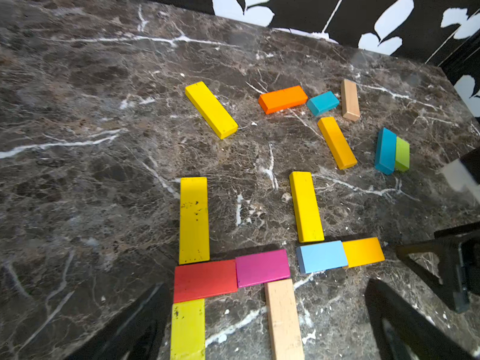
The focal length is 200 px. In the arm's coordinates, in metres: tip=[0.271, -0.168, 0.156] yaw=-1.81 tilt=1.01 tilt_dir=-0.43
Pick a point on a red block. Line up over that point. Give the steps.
Red block: at (203, 280)
Where the gripper would land: (227, 293)
Gap right in the image ≈ -0.025 m
Gap up in the image ≈ 0.009 m
Image right, in the arm's axes = (cos(yaw), sin(yaw)) = (cos(-1.81), sin(-1.81)) = (-0.237, -0.972)
Image up, in the arm's axes = (-sin(yaw), cos(yaw)) = (0.972, -0.237)
Move = gap right * image right + gap up * image up = -0.025 * (-0.237, -0.972) + 0.009 * (0.972, -0.237) = (0.015, 0.022) m
Goal = tip + move = (0.271, -0.168) + (0.015, 0.022) = (0.286, -0.146) m
Distance to move = sqrt(0.015^2 + 0.022^2) = 0.027 m
Lined up already (within 0.02 m)? 0.027 >= 0.02, so no
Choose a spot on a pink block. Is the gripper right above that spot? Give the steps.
Pink block: at (261, 268)
Where the gripper would land: (227, 293)
Gap right in the image ≈ 0.034 m
Gap up in the image ≈ 0.022 m
Image right, in the arm's axes = (cos(yaw), sin(yaw)) = (cos(-1.81), sin(-1.81)) = (-0.237, -0.972)
Image up, in the arm's axes = (-sin(yaw), cos(yaw)) = (0.972, -0.237)
Move = gap right * image right + gap up * image up = 0.034 * (-0.237, -0.972) + 0.022 * (0.972, -0.237) = (0.013, -0.038) m
Goal = tip + move = (0.271, -0.168) + (0.013, -0.038) = (0.284, -0.206) m
Distance to move = sqrt(0.013^2 + (-0.038)^2) = 0.040 m
Lined up (within 0.02 m)? 0.040 >= 0.02, so no
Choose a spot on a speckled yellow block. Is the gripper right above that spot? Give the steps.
Speckled yellow block: at (189, 328)
Where the gripper would land: (227, 293)
Gap right in the image ≈ -0.032 m
Gap up in the image ≈ -0.026 m
Image right, in the arm's axes = (cos(yaw), sin(yaw)) = (cos(-1.81), sin(-1.81)) = (-0.237, -0.972)
Image up, in the arm's axes = (-sin(yaw), cos(yaw)) = (0.972, -0.237)
Move = gap right * image right + gap up * image up = -0.032 * (-0.237, -0.972) + (-0.026) * (0.972, -0.237) = (-0.018, 0.037) m
Goal = tip + move = (0.271, -0.168) + (-0.018, 0.037) = (0.253, -0.131) m
Distance to move = sqrt((-0.018)^2 + 0.037^2) = 0.041 m
Lined up (within 0.02 m)? 0.041 >= 0.02, so no
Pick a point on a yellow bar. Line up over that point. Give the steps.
Yellow bar: at (215, 114)
Where the gripper would land: (227, 293)
Gap right in the image ≈ -0.038 m
Gap up in the image ≈ 0.211 m
Image right, in the arm's axes = (cos(yaw), sin(yaw)) = (cos(-1.81), sin(-1.81)) = (-0.237, -0.972)
Image up, in the arm's axes = (-sin(yaw), cos(yaw)) = (0.972, -0.237)
Move = gap right * image right + gap up * image up = -0.038 * (-0.237, -0.972) + 0.211 * (0.972, -0.237) = (0.214, -0.013) m
Goal = tip + move = (0.271, -0.168) + (0.214, -0.013) = (0.485, -0.181) m
Distance to move = sqrt(0.214^2 + (-0.013)^2) = 0.214 m
Lined up already (within 0.02 m)? 0.214 >= 0.02, so no
